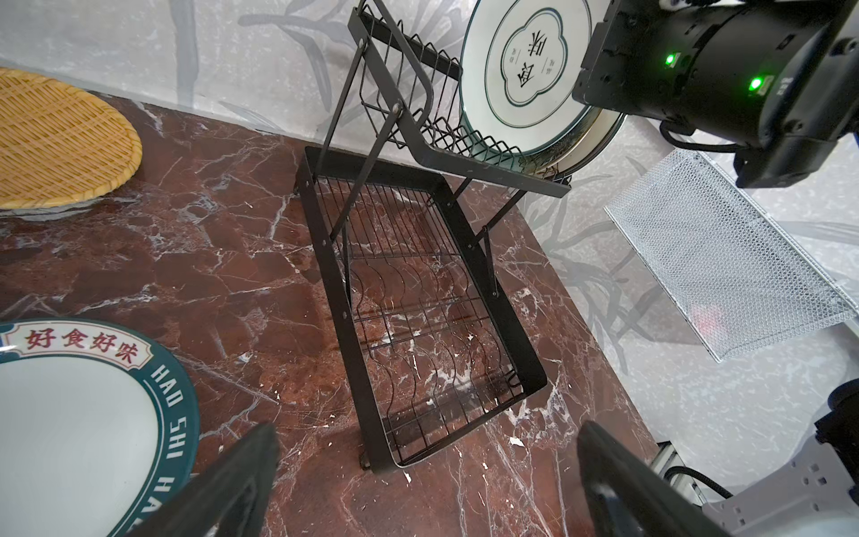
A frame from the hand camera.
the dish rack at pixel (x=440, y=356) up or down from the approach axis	down
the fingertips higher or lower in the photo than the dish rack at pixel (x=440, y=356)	lower
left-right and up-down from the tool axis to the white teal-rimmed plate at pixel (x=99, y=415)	left 26.2 cm, then down 11.9 cm
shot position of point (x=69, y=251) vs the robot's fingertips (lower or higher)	higher
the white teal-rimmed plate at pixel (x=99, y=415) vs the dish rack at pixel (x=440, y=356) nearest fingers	white teal-rimmed plate
